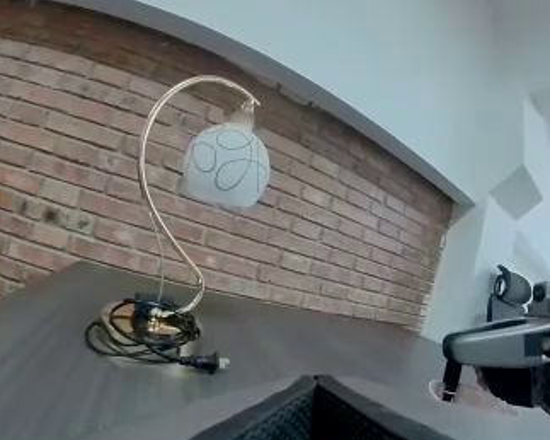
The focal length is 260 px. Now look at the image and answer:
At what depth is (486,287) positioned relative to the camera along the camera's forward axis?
0.980 meters

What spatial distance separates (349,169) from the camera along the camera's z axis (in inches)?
36.84

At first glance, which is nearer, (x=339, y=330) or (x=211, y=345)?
(x=211, y=345)

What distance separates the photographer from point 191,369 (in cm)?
29.1

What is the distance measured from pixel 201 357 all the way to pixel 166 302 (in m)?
0.124

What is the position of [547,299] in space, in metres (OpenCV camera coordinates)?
(0.256, 0.069, 0.155)

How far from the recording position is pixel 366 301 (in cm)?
96.0

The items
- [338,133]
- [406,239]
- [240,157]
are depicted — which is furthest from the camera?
[406,239]

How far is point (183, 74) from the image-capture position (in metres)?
0.731

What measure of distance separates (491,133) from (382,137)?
30.06 inches

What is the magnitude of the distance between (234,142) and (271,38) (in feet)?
1.740

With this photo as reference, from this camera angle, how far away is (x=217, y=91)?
2.520ft

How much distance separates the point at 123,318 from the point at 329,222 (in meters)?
0.718

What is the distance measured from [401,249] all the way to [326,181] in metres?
0.473

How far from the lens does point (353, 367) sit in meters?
0.421

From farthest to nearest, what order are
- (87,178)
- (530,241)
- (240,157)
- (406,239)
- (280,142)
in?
(530,241) > (406,239) > (280,142) > (87,178) > (240,157)

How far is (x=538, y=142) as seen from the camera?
962 millimetres

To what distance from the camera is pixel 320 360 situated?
0.425m

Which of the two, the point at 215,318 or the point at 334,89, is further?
the point at 334,89

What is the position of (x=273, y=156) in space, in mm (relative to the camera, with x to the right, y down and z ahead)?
(-8, -208, 831)

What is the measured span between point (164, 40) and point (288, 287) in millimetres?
887

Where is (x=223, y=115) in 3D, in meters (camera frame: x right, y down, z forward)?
(-0.160, -0.323, 0.776)

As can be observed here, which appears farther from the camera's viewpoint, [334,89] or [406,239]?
[406,239]
